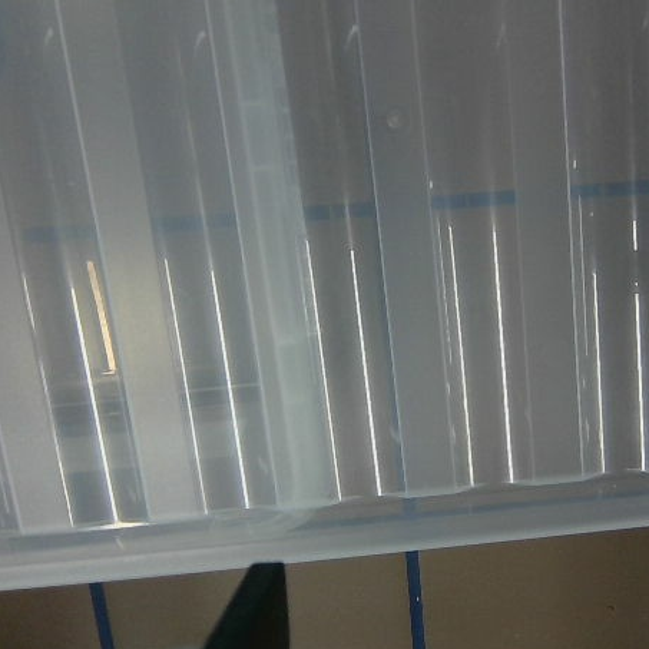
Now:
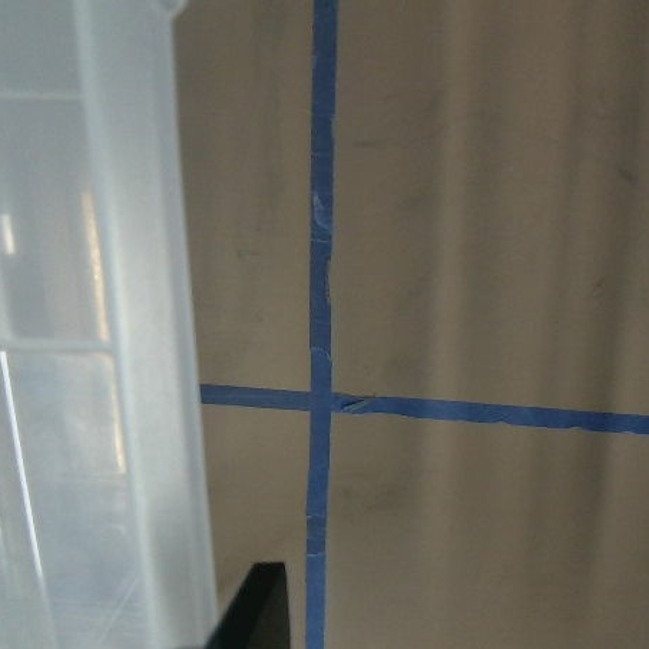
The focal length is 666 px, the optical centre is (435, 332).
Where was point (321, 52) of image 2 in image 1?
out of view
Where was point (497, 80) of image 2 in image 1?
out of view
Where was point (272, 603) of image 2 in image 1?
on the gripper
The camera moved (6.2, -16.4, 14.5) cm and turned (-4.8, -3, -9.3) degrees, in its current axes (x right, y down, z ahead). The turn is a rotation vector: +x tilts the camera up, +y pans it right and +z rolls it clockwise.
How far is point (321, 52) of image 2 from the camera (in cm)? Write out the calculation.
Match in image 1: out of view, so can't triangulate
Depth by eye ~ 27.5 cm
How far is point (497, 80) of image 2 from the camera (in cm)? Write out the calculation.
Match in image 1: out of view, so can't triangulate
Depth by eye ~ 27.7 cm
